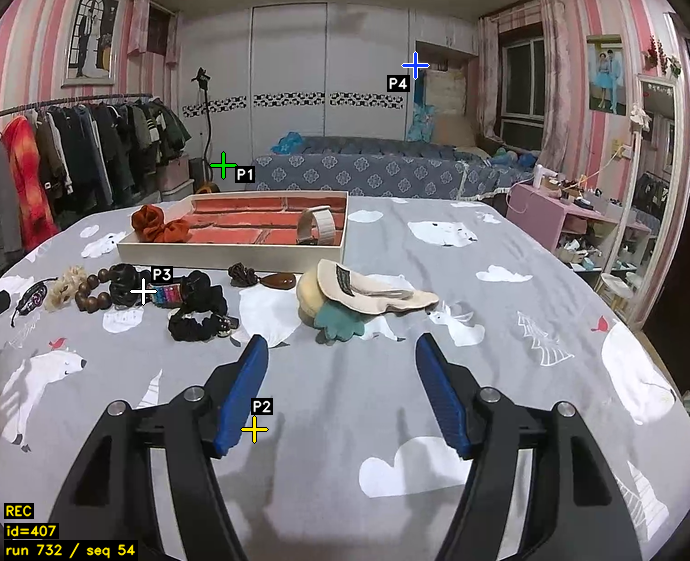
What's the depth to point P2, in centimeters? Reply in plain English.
Its depth is about 15 cm.
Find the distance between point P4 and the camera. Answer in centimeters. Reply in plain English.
Around 268 cm.
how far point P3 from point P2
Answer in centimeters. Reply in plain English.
I'd say 21 cm.
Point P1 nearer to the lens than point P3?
no
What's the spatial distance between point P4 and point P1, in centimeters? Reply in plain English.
roughly 277 cm
